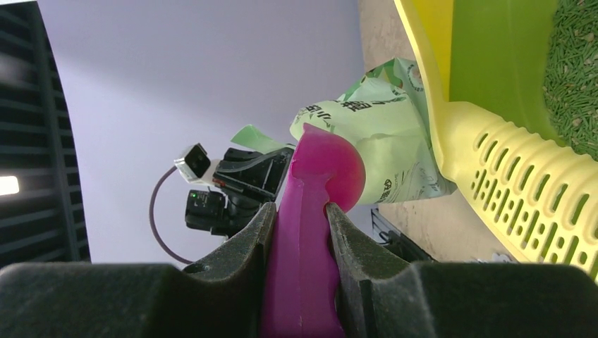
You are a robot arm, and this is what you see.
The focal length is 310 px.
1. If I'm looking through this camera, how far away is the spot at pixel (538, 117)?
25.9 cm.
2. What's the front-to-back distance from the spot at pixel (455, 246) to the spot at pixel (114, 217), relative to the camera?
50.4 cm.
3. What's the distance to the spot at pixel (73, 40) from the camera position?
90.7 cm.
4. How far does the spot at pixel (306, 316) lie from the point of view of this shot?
8.0 cm.
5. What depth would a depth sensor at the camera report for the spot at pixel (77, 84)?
92.0 cm.
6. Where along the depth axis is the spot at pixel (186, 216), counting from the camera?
50.9 cm.
